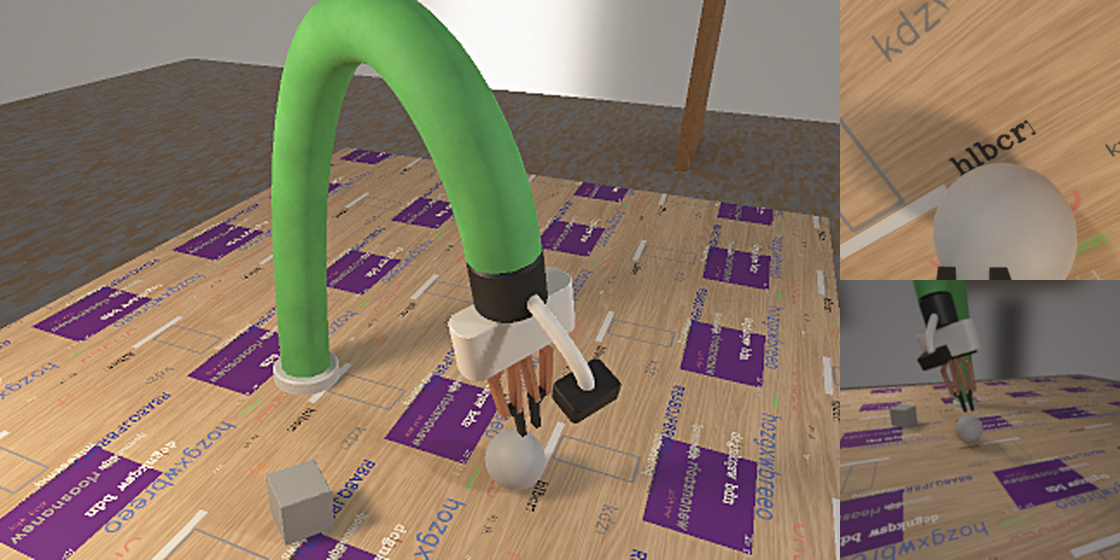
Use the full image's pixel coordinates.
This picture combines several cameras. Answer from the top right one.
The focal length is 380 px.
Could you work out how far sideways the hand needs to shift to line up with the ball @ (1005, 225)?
1.4 centimetres right
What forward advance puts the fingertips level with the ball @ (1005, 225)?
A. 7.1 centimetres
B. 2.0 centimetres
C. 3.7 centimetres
B
